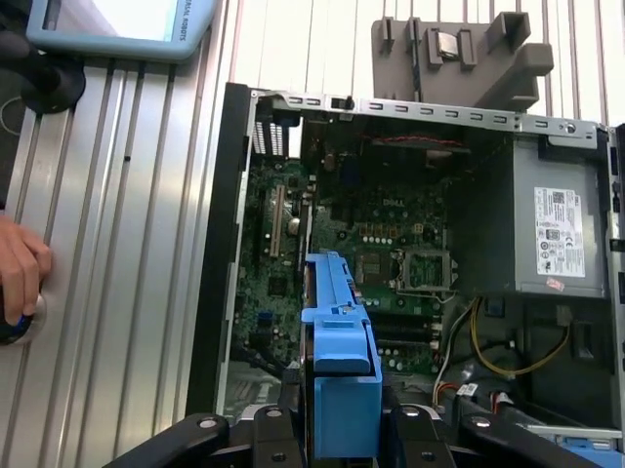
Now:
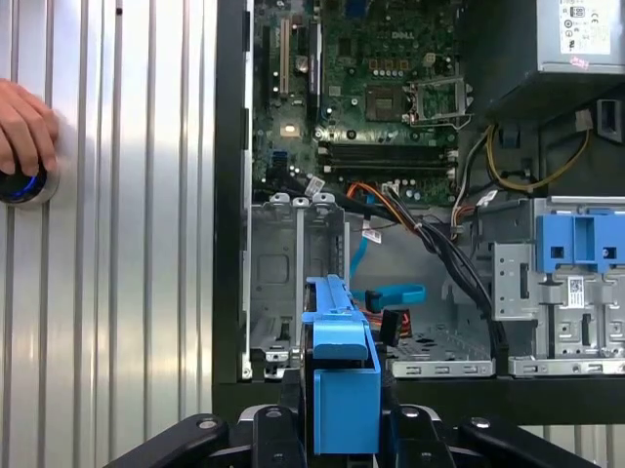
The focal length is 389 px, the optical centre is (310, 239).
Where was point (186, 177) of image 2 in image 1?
[170, 326]
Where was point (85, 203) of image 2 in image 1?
[67, 345]
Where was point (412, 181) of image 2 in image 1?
[395, 352]
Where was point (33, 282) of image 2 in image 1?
out of view
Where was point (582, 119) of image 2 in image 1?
[563, 314]
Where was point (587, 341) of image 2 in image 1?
out of view
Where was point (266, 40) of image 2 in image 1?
[261, 201]
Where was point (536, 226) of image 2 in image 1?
hidden
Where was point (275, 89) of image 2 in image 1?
[266, 249]
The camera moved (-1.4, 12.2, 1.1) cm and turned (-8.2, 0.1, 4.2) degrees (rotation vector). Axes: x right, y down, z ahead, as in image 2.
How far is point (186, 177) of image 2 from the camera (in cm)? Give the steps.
Match in image 1: (170, 326)
Lens distortion: small
Without the rotation = (170, 326) rotated by (8.2, -0.1, -4.2) degrees = (177, 279)
Parallax in y = 279 − 177 = 102 px
Pixels from centre = 279 − 239 = 40 px
Depth = (focal length × move down − pixels from centre × move ahead) / parallax = (389 × 12.2 − 40 × 1.1) / 102 = (4745.8 − 44) / 102 = 4701.8 / 102 = 46.1 cm
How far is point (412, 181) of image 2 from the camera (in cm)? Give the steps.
Match in image 1: (395, 352)
Lens distortion: small
Without the rotation = (395, 352) rotated by (8.2, -0.1, -4.2) degrees = (398, 287)
Parallax in y = 287 − 181 = 106 px
Pixels from centre = 287 − 239 = 48 px
Depth = (focal length × move down − pixels from centre × move ahead) / parallax = (389 × 12.2 − 48 × 1.1) / 106 = (4745.8 − 52.8) / 106 = 4693 / 106 = 44.3 cm
